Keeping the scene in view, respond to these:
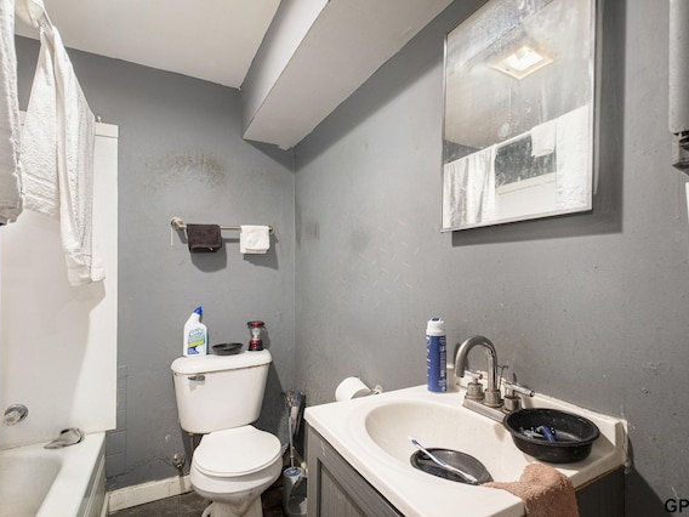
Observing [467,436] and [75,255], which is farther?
[75,255]

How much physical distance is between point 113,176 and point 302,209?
1.00m

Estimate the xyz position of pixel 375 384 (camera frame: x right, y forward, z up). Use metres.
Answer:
(0.13, 1.41, -0.51)

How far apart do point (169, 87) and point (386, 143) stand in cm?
142

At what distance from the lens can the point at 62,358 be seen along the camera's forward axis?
69.4 inches

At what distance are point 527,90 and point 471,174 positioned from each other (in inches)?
9.5

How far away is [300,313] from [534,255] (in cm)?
160

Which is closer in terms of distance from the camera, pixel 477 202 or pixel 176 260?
pixel 477 202

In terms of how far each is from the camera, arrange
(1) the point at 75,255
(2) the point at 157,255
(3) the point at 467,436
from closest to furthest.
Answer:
1. (3) the point at 467,436
2. (1) the point at 75,255
3. (2) the point at 157,255

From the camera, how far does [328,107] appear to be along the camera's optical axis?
1.79m

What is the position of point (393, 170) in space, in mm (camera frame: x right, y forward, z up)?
(193, 1353, 342)

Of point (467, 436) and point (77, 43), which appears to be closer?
point (467, 436)

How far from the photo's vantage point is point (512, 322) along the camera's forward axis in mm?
872

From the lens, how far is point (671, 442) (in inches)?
23.2

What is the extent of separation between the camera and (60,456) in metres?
1.57

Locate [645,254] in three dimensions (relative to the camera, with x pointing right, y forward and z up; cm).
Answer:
(56, 63, 1)

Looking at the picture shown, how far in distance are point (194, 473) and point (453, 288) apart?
51.5 inches

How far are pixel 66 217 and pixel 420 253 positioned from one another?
1.25 meters

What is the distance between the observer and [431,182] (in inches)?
45.8

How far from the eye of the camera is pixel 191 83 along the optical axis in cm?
208

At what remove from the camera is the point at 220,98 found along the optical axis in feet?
7.07

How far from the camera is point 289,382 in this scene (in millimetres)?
2267

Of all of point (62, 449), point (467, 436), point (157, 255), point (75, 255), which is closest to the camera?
point (467, 436)
